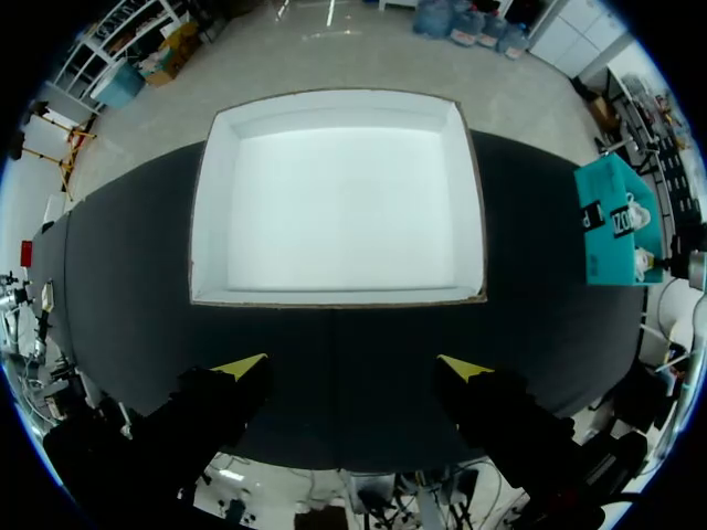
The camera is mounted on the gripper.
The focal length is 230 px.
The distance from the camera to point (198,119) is 40.3 cm.
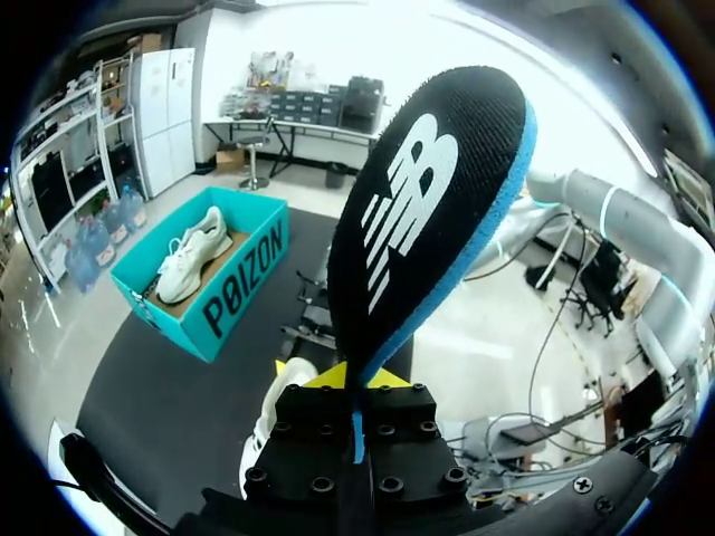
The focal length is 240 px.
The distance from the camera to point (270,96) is 220.1 cm.
